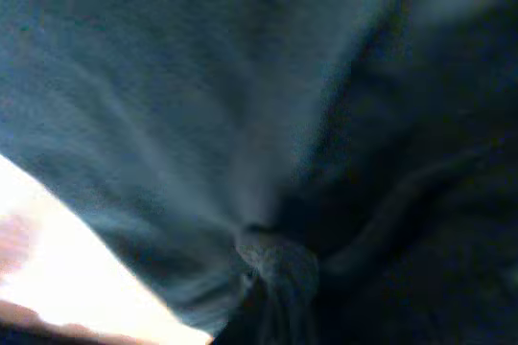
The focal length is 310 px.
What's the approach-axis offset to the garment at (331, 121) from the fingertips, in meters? 0.076 meters
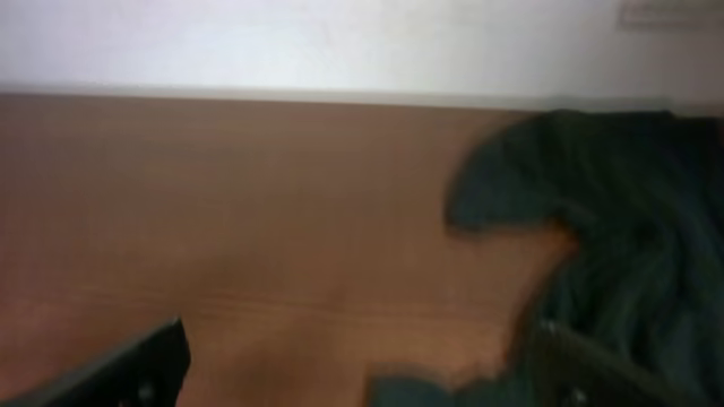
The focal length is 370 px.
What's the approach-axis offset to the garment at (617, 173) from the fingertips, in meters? 0.318 meters
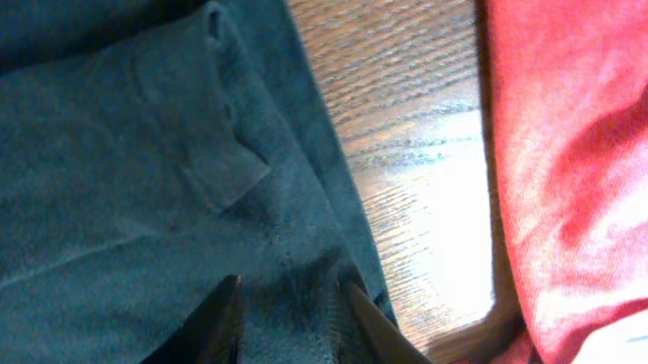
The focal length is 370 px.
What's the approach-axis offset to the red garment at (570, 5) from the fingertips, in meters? 0.037 meters
